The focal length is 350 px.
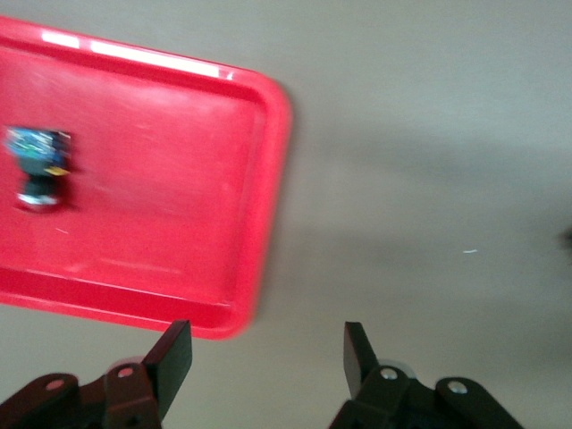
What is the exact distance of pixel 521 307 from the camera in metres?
0.386

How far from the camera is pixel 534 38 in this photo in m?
0.299

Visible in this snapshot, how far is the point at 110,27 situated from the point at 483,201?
1.253 ft

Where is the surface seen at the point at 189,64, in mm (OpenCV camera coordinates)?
(-80, -124, 277)

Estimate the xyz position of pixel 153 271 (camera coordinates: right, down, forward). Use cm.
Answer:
(-14.4, 5.6, 36.8)

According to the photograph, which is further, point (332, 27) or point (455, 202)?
point (455, 202)

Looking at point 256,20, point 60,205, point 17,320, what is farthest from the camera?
point 17,320

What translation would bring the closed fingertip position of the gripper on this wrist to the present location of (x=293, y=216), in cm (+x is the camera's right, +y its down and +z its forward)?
(1.5, -6.4, 18.6)

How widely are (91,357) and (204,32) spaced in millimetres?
376

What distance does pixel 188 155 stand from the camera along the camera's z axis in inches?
12.93

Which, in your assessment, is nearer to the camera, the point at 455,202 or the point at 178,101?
the point at 178,101

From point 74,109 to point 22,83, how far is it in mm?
47

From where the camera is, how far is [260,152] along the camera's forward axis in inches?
12.64

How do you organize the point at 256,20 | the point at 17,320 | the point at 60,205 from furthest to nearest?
1. the point at 17,320
2. the point at 60,205
3. the point at 256,20

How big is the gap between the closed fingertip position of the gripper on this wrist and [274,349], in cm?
25.4

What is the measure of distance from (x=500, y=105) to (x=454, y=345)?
0.267 m

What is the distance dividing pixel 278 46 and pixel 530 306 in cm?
38.4

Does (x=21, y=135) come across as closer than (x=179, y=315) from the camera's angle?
Yes

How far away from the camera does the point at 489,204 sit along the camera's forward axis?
34.7cm

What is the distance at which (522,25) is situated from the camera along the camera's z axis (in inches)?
11.65

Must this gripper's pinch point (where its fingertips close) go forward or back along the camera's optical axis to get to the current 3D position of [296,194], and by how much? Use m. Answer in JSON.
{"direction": "forward", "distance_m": 0.178}

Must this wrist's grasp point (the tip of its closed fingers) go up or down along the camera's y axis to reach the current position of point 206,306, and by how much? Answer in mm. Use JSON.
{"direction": "down", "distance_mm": 33}

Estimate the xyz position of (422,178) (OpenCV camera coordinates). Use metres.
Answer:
(0.131, -0.039, 0.338)

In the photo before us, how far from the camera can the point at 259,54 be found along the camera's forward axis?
0.302 metres

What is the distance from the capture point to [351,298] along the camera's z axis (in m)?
0.380

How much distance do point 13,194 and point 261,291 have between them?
0.267 m

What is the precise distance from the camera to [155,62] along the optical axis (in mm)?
278
